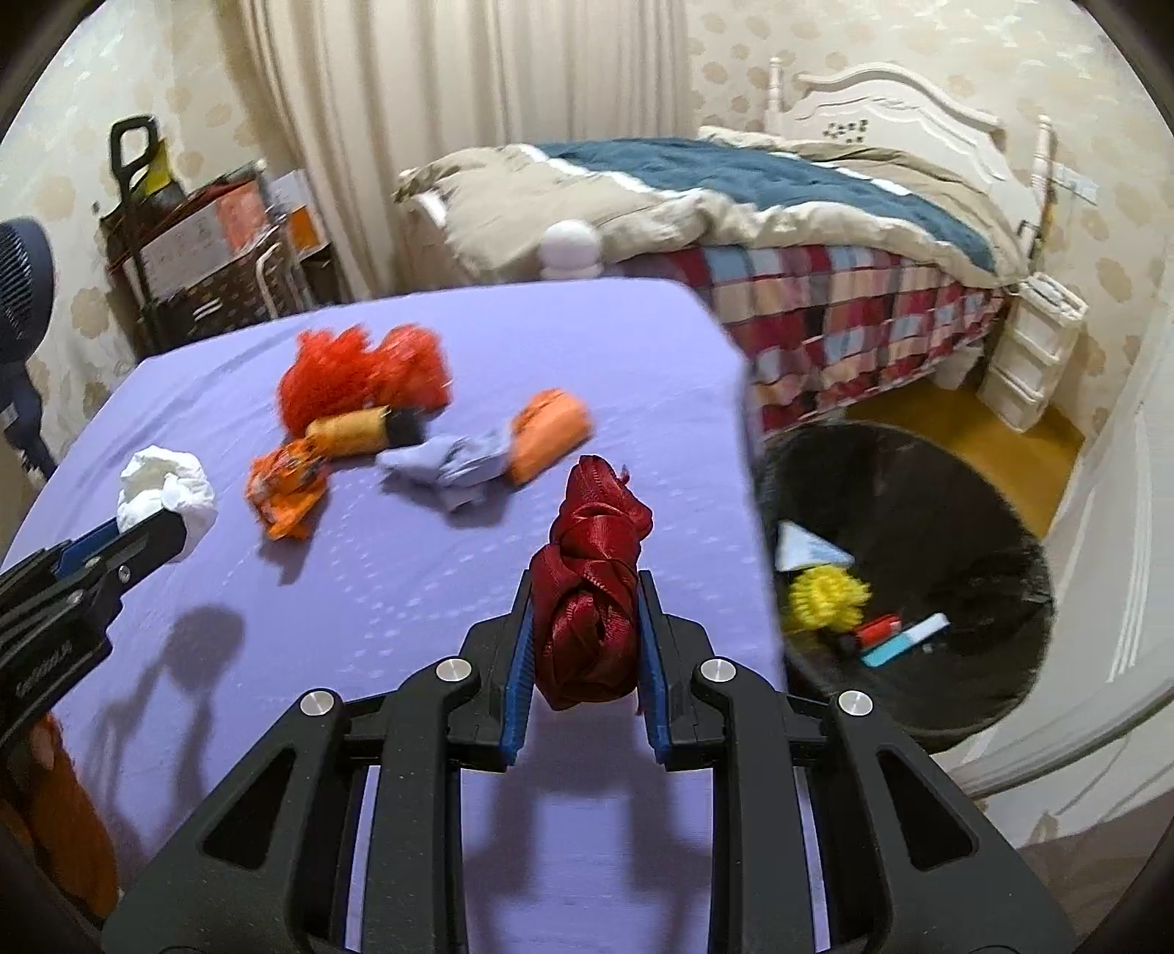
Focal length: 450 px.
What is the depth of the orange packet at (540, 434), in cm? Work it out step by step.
Actual size ≈ 3.0 cm
Endpoints: (523, 410), (559, 461)
Apparent size = sqrt((559 - 523)^2 + (461 - 410)^2) = 62 px
Depth = focal length * actual size / apparent size = 450 * 3.0 / 62 = 21.8 cm
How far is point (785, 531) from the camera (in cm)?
34.7
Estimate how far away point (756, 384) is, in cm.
66.1
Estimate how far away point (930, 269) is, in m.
0.730
